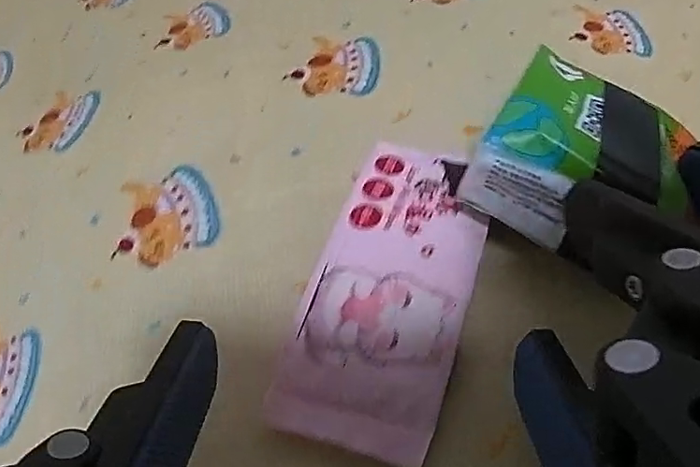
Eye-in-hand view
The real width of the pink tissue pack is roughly 4.1 centimetres.
